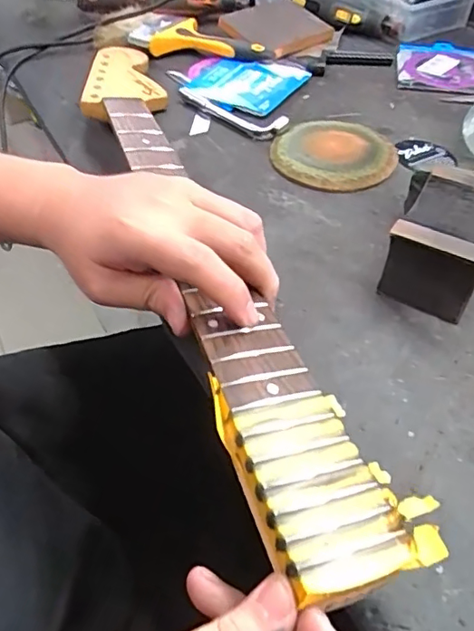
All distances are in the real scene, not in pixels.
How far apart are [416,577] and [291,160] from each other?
36.6cm

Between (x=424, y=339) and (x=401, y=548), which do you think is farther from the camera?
(x=424, y=339)

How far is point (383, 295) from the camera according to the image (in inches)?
15.39

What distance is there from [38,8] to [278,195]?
621 millimetres

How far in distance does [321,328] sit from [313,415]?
4.59 inches

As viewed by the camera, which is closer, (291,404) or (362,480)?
(362,480)

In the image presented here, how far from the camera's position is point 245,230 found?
1.066ft

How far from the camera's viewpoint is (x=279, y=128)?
539 mm

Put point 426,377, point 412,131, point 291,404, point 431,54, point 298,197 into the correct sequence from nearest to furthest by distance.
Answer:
point 291,404 → point 426,377 → point 298,197 → point 412,131 → point 431,54

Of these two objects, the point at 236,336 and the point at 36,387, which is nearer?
the point at 236,336

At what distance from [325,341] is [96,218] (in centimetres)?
17.2

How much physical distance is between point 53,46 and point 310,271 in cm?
51.9

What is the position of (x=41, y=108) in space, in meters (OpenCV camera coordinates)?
(-0.227, -0.240, 0.615)

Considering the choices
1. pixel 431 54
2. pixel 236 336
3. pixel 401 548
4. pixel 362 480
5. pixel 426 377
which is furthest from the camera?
pixel 431 54

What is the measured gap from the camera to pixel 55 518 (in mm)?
398

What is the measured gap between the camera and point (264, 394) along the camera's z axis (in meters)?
0.277

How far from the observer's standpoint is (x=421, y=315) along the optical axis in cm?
37.8

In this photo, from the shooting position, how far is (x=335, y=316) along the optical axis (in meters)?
0.385

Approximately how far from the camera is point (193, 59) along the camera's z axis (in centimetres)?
67.5

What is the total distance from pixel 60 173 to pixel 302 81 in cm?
36.6

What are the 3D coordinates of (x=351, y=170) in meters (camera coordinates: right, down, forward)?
(0.105, -0.133, 0.485)

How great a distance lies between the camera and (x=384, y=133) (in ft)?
1.794

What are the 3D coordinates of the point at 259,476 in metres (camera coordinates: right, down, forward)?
(0.010, 0.074, 0.243)
